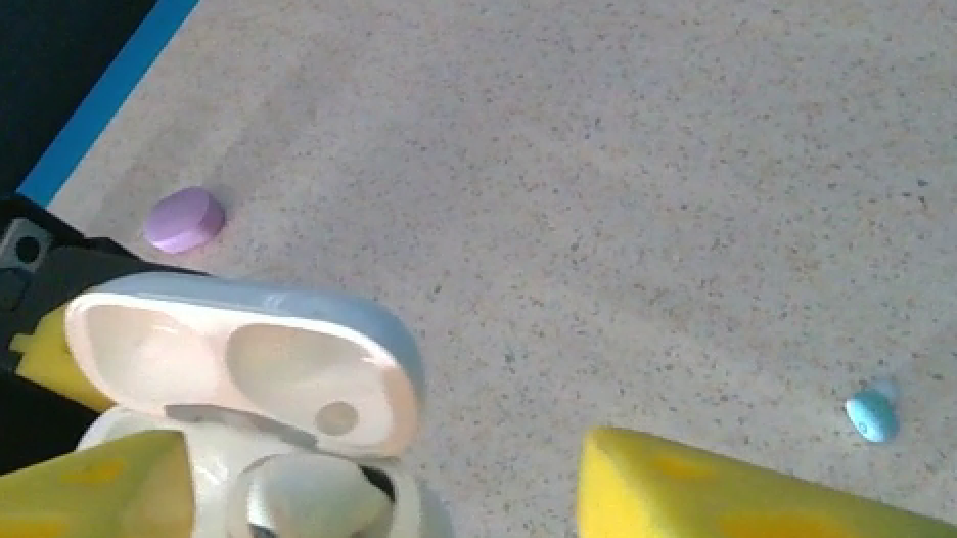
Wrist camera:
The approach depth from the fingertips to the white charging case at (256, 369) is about 2.0 cm.
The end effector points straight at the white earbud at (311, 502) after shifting 0.9 cm to the left and 0.9 cm down.
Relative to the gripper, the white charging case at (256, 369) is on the left.
